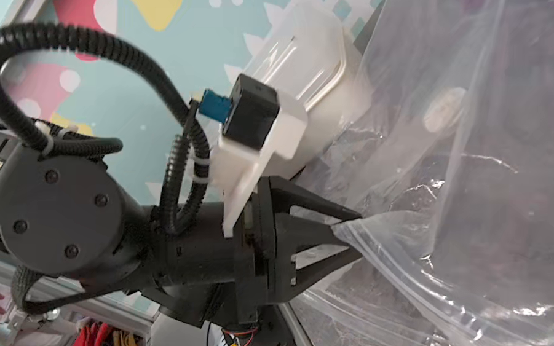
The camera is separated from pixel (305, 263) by 31.7 centimeters.
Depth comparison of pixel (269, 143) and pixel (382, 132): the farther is pixel (382, 132).
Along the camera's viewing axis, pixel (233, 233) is 28.2 centimeters out.
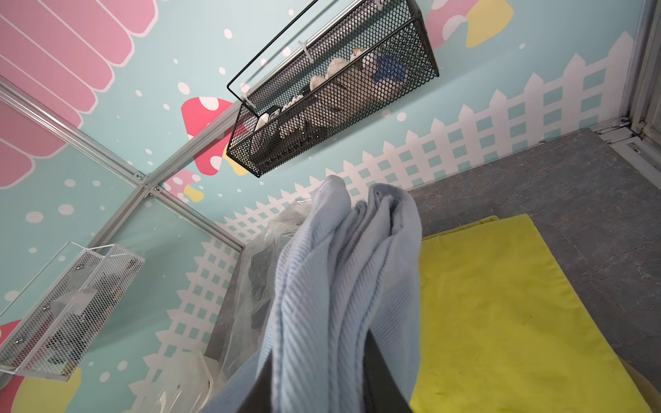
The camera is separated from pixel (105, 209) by 69.0 centimeters.
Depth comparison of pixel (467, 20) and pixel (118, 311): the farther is pixel (118, 311).
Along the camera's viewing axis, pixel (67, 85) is 58.7 centimeters out.
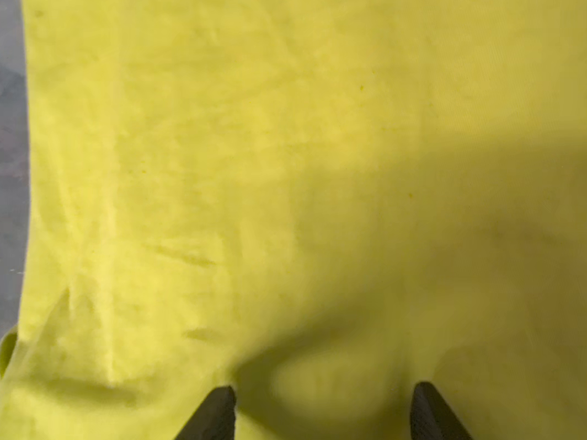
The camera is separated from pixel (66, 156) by 11.8 centimeters.
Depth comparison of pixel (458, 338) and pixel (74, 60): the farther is pixel (74, 60).
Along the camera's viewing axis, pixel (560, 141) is 8.7 centimeters out.
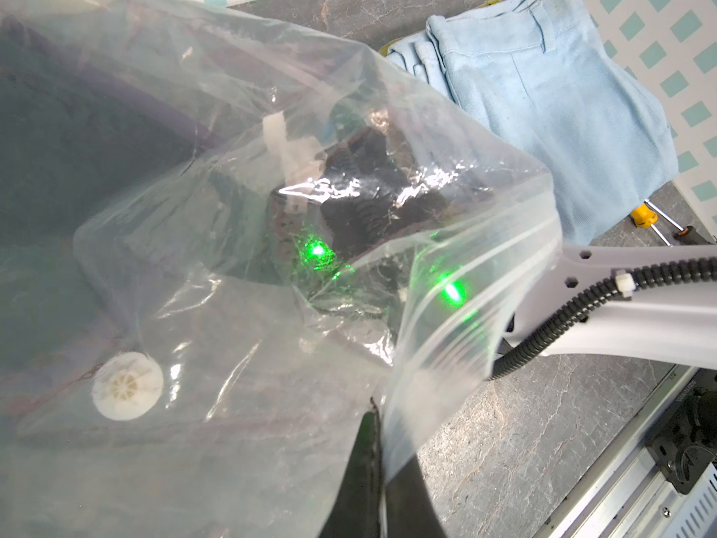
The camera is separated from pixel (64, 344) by 28.4 centimeters.
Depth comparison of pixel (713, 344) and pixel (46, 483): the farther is pixel (46, 483).
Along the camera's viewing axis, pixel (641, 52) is 49.3 centimeters out.
